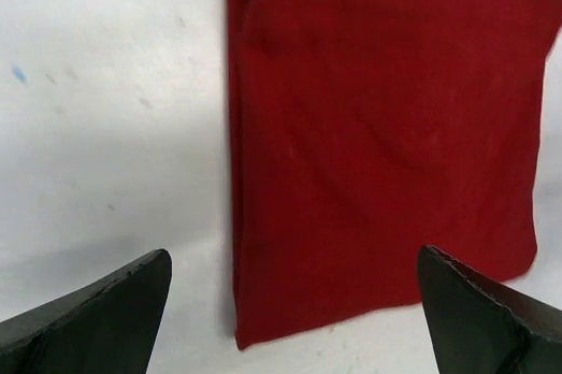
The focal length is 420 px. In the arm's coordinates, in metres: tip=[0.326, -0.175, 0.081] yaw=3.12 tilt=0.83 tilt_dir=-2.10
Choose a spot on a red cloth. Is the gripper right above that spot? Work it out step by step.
Red cloth: at (390, 46)
Going straight down, the gripper lands at: (232, 214)
Offset right in the image ≈ 0.090 m
Offset up in the image ≈ 0.089 m
Image right, in the arm's axes = (cos(yaw), sin(yaw)) = (cos(3.12), sin(3.12)) = (-1.000, 0.022)
Image up, in the arm's axes = (-sin(yaw), cos(yaw)) = (-0.022, -1.000)
Move = offset right · image right + offset up · image up = 0.090 · (-1.000, 0.022) + 0.089 · (-0.022, -1.000) = (-0.092, -0.087) m
New position = tip + move = (0.326, -0.175) + (-0.092, -0.087) = (0.234, -0.262) m
Distance to move = √((-0.092)² + (-0.087)²) = 0.127 m
Lined up (within 0.02 m)? 0.127 ≥ 0.02, so no
